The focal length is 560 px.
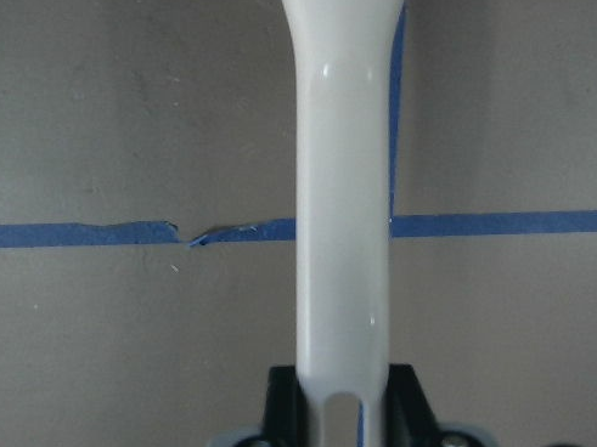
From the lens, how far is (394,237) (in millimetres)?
234

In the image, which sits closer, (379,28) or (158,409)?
(379,28)

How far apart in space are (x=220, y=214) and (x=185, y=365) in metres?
0.074

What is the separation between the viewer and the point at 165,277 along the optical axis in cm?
23.6

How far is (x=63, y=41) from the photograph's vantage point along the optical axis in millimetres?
197

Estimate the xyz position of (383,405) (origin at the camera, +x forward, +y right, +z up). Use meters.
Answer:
(0.145, 0.021, -0.046)

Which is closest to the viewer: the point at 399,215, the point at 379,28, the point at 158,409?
the point at 379,28

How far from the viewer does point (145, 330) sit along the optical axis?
0.245 meters

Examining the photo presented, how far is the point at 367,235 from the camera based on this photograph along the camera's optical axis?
141 millimetres

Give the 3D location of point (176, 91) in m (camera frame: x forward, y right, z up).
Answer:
(0.206, -0.045, 0.049)

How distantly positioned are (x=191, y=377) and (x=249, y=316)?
40mm

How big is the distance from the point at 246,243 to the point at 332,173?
100mm

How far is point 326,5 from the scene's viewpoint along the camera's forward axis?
13.3 cm

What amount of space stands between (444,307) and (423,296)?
0.011 m

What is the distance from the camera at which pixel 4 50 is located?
0.197 metres

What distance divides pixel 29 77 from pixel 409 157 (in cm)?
14.4

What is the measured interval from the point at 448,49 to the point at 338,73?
0.087 m

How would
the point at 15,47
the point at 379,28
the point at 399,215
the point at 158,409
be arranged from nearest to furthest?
the point at 379,28, the point at 15,47, the point at 399,215, the point at 158,409

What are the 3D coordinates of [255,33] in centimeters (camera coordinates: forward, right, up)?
(20.0, -1.5, 6.8)

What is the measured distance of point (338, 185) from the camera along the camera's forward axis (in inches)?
5.46

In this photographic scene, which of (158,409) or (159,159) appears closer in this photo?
(159,159)

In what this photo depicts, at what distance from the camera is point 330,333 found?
14.2 centimetres

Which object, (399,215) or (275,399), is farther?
(399,215)
